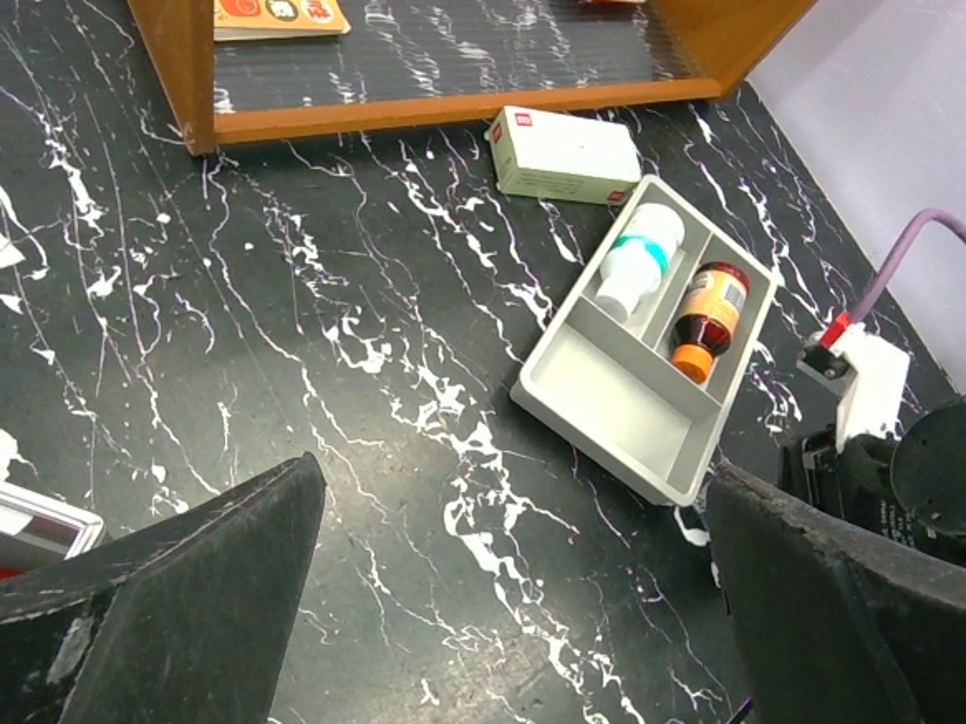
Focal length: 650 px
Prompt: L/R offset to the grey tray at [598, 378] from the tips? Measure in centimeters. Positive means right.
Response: 6

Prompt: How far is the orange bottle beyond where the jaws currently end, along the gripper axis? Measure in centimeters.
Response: 27

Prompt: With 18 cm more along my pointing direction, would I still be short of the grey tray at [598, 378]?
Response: Yes.

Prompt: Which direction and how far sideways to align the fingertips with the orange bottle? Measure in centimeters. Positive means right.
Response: 14

